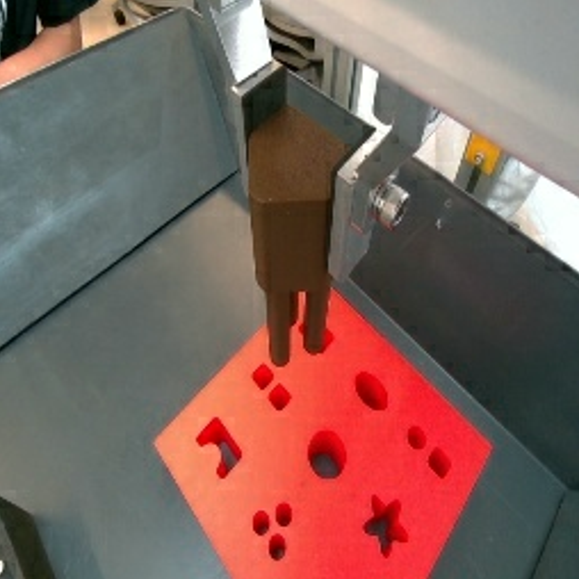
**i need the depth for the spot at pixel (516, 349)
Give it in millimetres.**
361mm

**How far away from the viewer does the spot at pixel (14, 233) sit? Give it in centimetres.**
43.7cm

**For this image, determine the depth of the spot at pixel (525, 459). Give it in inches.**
15.0in

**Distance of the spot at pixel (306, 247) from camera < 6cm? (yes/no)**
No

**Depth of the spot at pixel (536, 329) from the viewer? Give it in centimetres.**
34.0cm

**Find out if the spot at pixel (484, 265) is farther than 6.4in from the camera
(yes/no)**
Yes

